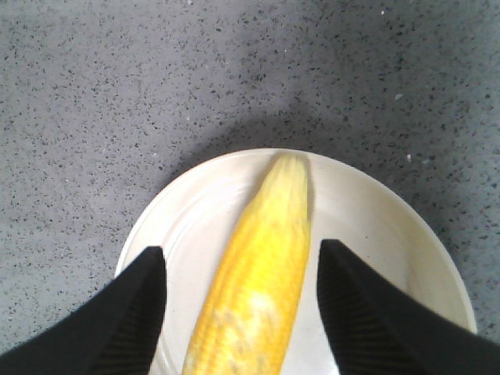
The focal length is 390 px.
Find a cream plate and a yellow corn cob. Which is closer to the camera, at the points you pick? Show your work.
Cream plate: at (191, 218), depth ≈ 22.3 cm
Yellow corn cob: at (240, 337), depth ≈ 17.1 cm
Depths: 17.1 < 22.3
Answer: yellow corn cob
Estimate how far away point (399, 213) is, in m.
0.183
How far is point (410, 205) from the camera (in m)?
0.204
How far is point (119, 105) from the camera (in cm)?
25.7
